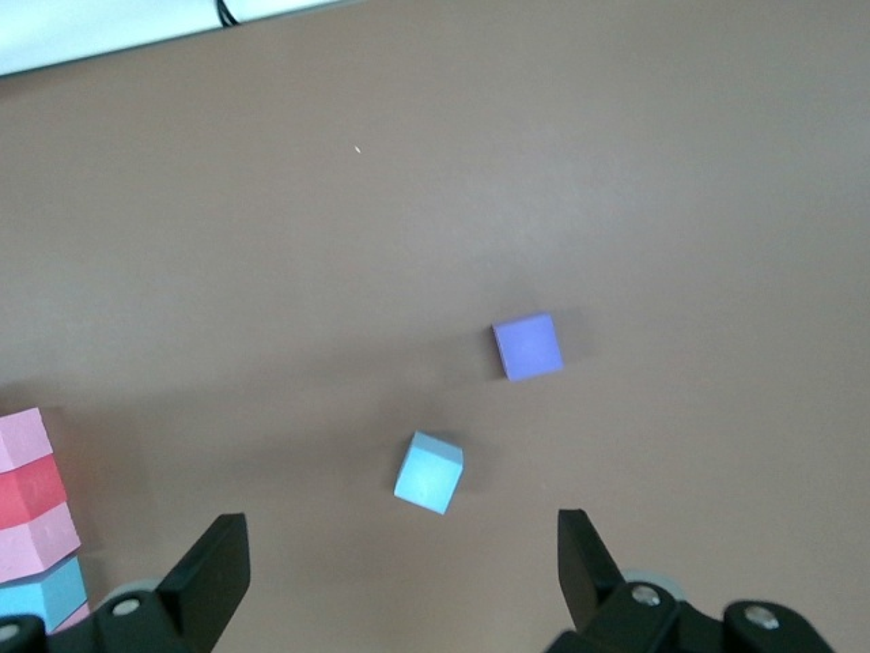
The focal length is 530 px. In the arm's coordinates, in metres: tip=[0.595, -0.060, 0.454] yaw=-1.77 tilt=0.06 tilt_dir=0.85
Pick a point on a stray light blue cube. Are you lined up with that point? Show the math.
Stray light blue cube: at (432, 463)
Going straight down, the gripper lands at: (445, 345)
Gap right in the image ≈ -0.012 m
Gap up in the image ≈ -0.122 m
Image right, in the arm's axes = (cos(yaw), sin(yaw)) = (cos(-1.77), sin(-1.77)) = (-0.198, -0.980)
Image up, in the arm's axes = (-sin(yaw), cos(yaw)) = (0.980, -0.198)
Move = gap right * image right + gap up * image up = -0.012 * (-0.198, -0.980) + (-0.122) * (0.980, -0.198) = (-0.117, 0.036) m
New position = tip + move = (0.595, -0.060) + (-0.117, 0.036) = (0.478, -0.024) m
Length of the move = sqrt((-0.117)^2 + 0.036^2) = 0.122 m
Lined up (within 0.02 m)? 0.122 >= 0.02, so no
